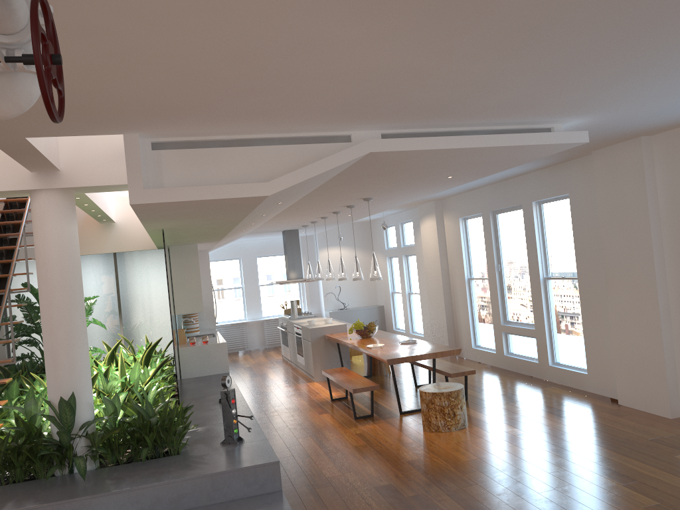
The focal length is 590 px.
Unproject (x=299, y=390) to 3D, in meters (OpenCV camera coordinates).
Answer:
(-0.59, 1.97, 8.55)

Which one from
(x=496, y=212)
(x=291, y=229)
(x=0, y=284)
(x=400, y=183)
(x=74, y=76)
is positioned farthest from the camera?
(x=291, y=229)

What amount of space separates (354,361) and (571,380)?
14.1 ft

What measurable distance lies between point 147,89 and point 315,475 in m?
3.50

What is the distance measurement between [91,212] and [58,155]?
287 cm

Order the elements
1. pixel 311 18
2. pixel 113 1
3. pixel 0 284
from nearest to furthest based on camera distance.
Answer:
pixel 113 1 < pixel 311 18 < pixel 0 284

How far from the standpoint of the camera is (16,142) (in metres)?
3.61

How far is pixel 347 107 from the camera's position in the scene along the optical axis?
140 inches

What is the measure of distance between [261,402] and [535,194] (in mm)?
4562

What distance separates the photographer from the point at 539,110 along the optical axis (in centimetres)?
414

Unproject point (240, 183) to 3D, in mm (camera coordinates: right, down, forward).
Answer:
(-672, -483, 3985)

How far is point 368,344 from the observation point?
7623 millimetres

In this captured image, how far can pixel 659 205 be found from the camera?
18.6 ft

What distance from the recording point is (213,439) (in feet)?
16.7

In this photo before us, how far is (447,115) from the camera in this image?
13.2 feet

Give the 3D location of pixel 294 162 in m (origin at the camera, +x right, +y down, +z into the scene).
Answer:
(-0.32, -0.64, 4.09)

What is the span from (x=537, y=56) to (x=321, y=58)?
1112 millimetres

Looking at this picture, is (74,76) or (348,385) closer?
(74,76)

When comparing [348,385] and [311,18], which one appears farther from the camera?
[348,385]

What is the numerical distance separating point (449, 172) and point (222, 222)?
85.4 inches

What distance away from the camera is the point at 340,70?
2871mm

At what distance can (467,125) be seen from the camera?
14.4 feet

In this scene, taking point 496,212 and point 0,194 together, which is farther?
point 496,212
